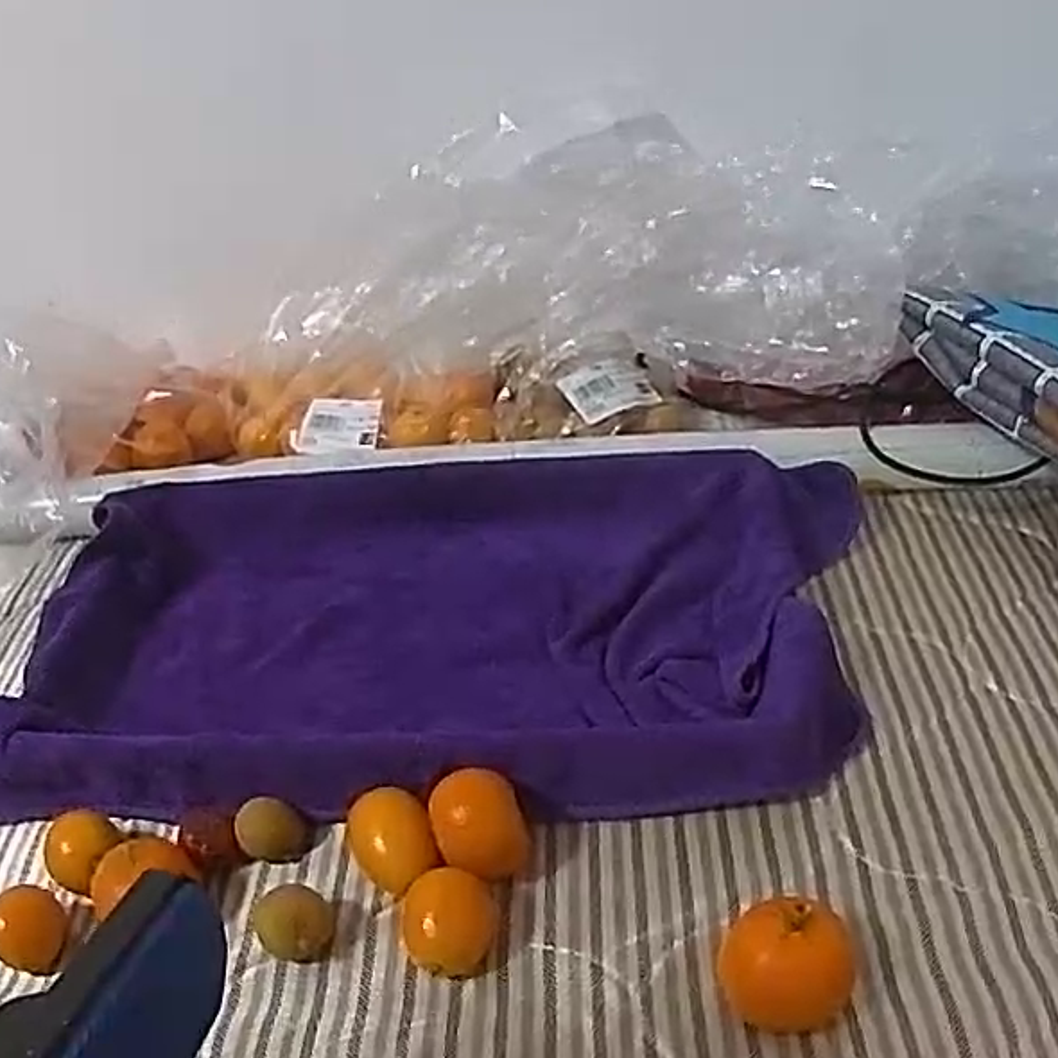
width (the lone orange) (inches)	1.7
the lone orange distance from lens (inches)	12.3
